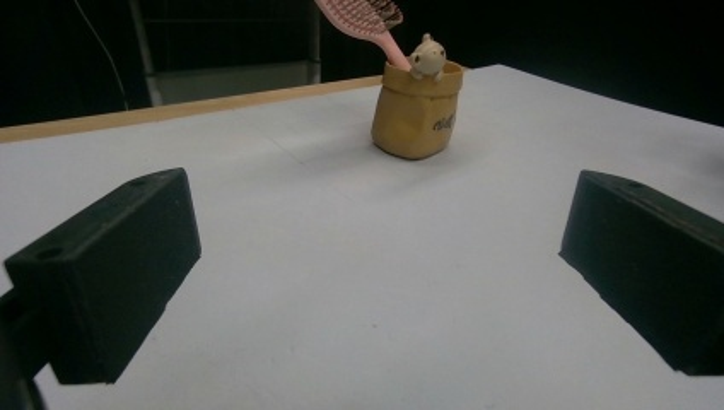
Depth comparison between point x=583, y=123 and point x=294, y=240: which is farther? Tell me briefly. Point x=583, y=123, by depth.
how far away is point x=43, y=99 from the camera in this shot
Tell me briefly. Roughly 1320 millimeters from the viewpoint.
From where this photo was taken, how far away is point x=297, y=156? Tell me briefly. Estimated at 334 millimeters.
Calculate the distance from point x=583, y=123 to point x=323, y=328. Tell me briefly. It comes to 455 millimeters.
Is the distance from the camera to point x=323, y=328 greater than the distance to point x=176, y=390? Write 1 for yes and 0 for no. 1
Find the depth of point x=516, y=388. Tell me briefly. It's roughly 167 millimeters from the lens.
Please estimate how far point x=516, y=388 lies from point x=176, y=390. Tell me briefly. My estimate is 148 millimeters.
